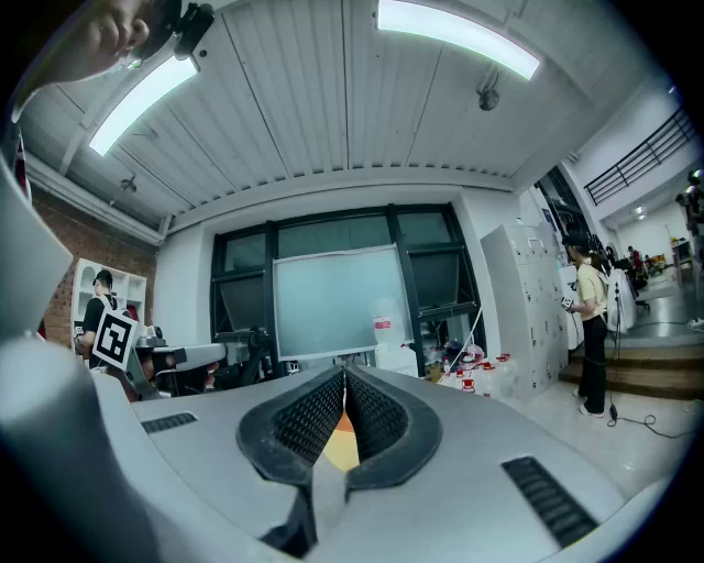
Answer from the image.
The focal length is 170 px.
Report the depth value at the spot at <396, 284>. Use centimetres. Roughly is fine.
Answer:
Approximately 195 centimetres.
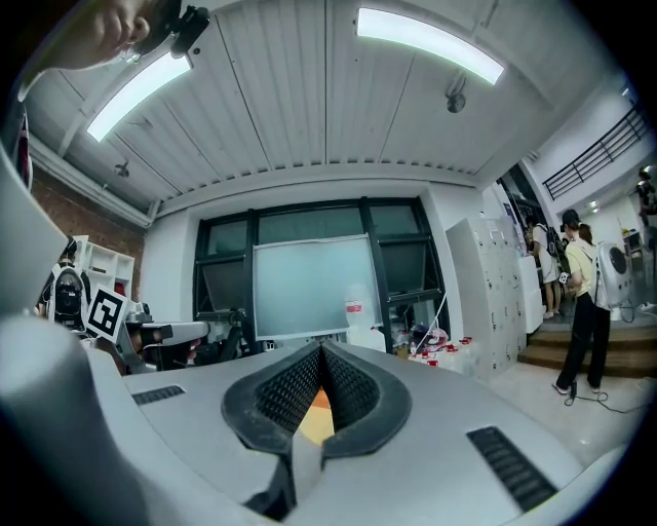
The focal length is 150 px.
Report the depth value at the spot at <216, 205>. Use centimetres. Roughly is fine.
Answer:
Approximately 181 centimetres.
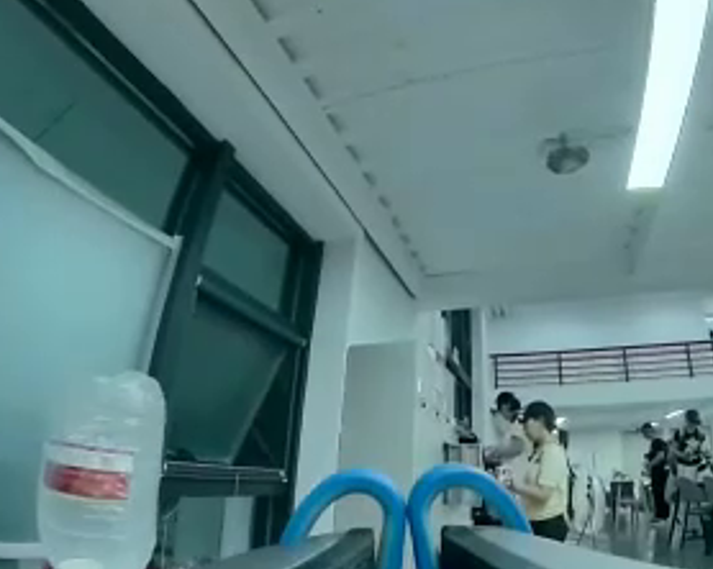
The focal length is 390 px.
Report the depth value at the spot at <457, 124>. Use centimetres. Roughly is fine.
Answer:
Approximately 195 centimetres.
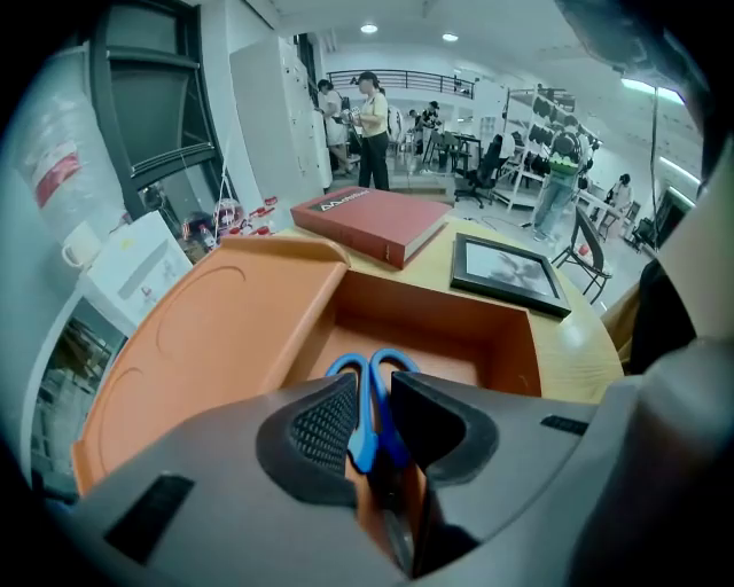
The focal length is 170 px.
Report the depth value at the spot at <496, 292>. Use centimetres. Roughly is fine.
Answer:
Approximately 17 centimetres.
